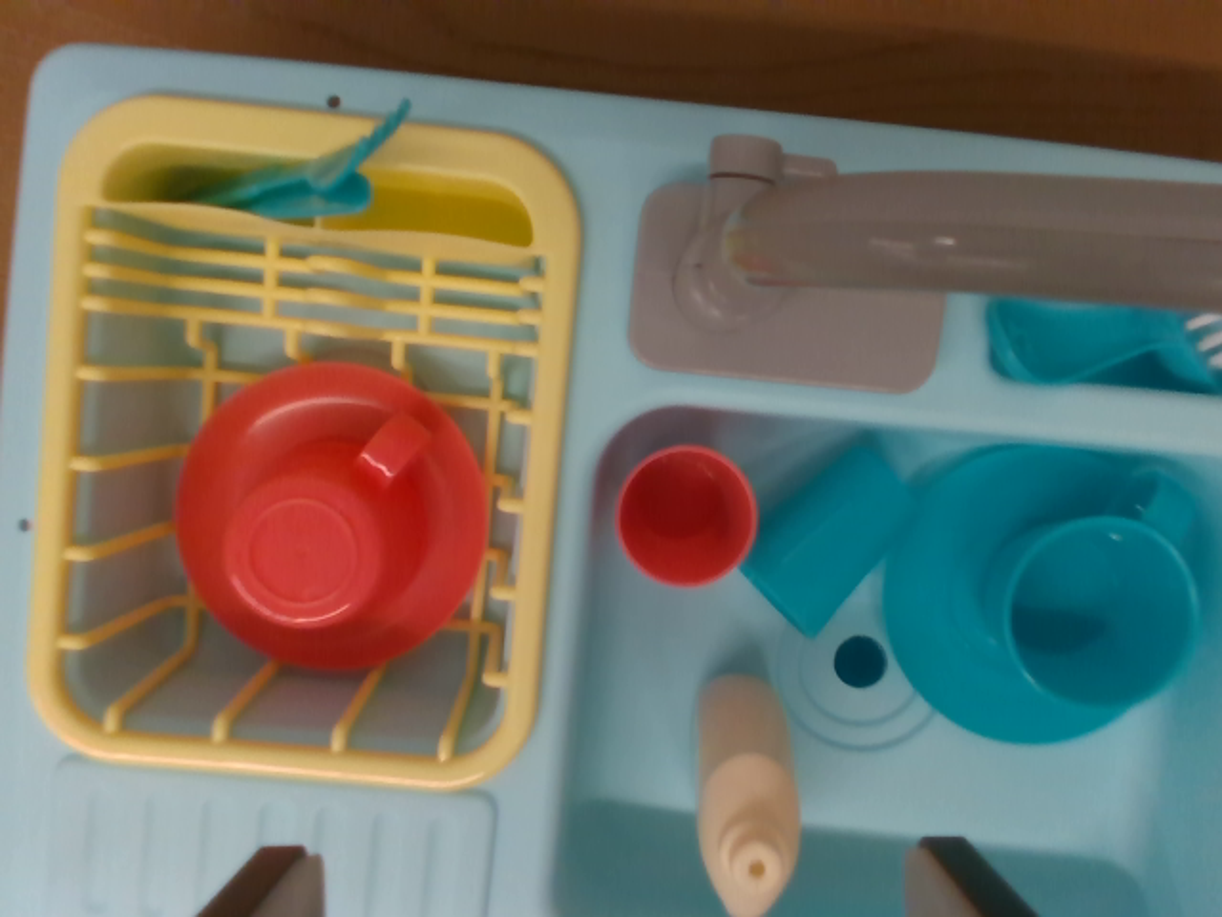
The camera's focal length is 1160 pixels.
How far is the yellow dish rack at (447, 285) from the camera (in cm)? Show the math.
True size ≈ 18.4 cm
Edges: (270, 772), (328, 114)
Apparent size = √((328 - 270)² + (772 - 114)²) = 661 px
Depth = focal length × true size / apparent size = 1160 × 18.4 / 661 = 32.3 cm
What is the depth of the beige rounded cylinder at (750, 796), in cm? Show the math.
True size ≈ 2.6 cm
Edges: (701, 796), (797, 796)
Apparent size = 797 - 701 = 96 px
Depth = focal length × true size / apparent size = 1160 × 2.6 / 96 = 31.4 cm
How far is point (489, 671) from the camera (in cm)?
33.7
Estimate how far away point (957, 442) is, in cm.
39.0
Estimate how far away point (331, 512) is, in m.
0.338
